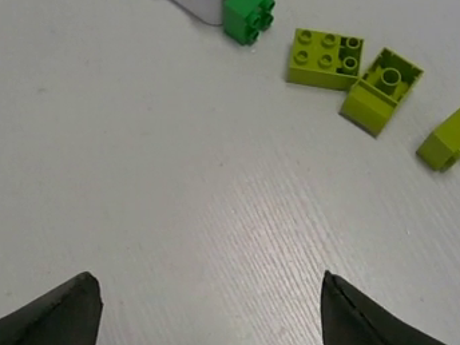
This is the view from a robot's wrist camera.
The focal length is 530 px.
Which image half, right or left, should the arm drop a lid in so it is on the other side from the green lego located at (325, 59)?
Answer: Left
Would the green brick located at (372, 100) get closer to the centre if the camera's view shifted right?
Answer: Yes
